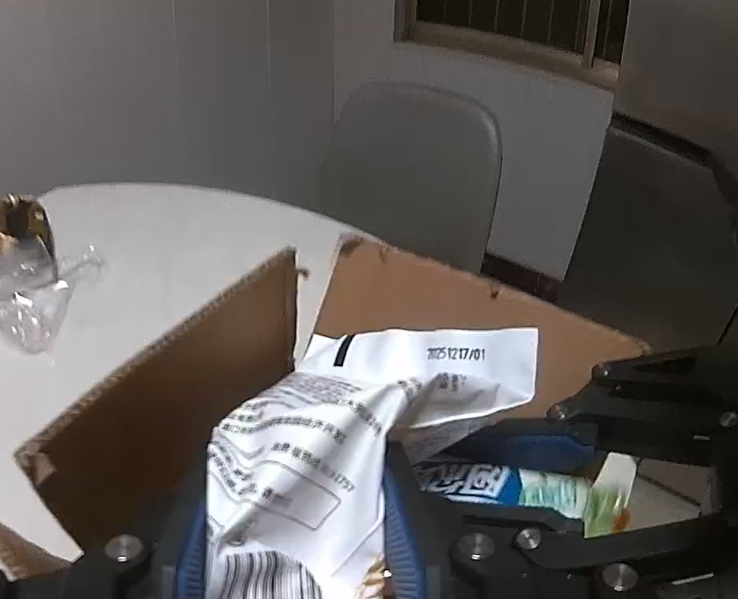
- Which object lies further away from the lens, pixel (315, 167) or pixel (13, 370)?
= pixel (315, 167)
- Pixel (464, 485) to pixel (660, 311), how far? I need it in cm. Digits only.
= 104.7
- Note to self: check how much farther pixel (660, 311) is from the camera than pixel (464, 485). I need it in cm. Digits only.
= 82.5
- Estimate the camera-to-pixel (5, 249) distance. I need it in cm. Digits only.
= 41.5
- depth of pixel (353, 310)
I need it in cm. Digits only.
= 22.7
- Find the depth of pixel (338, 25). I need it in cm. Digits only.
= 178.0
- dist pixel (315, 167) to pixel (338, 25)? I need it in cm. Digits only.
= 64.0
